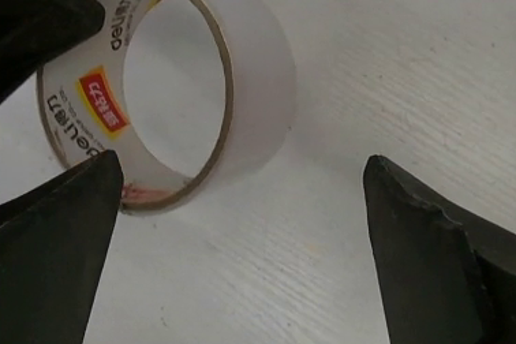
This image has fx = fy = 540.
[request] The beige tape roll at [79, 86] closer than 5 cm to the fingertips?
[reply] No
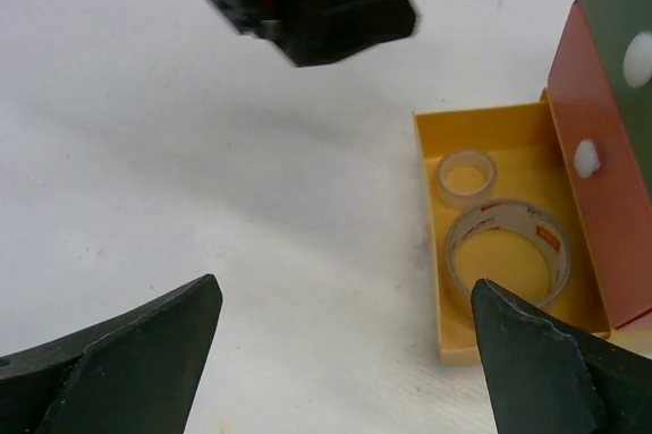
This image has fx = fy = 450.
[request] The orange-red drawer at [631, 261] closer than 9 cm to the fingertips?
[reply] No
